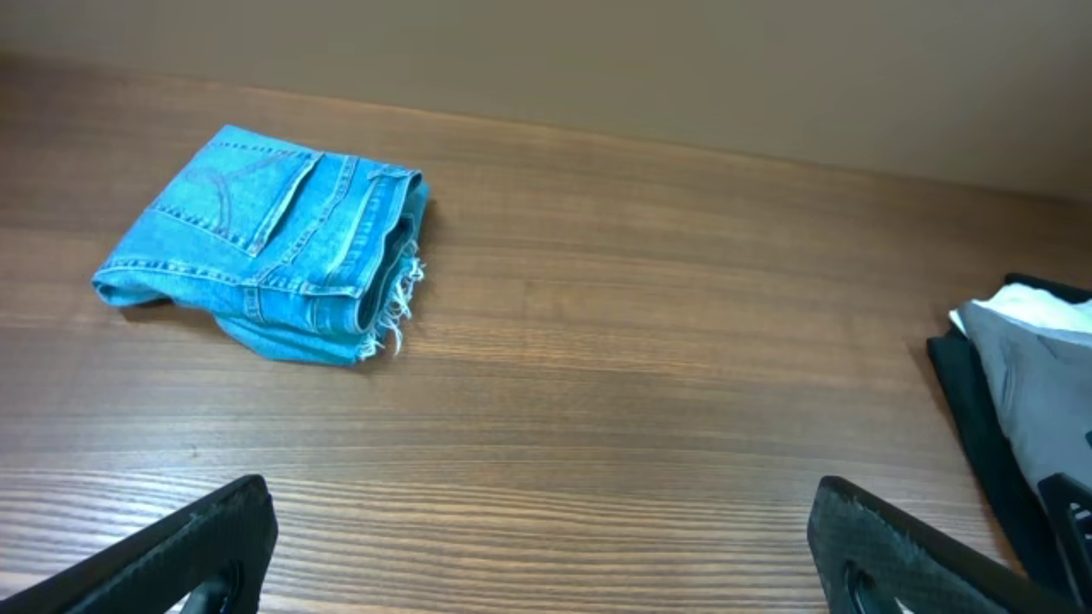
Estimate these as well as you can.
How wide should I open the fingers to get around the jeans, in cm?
23.6
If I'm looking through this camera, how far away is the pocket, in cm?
50.4
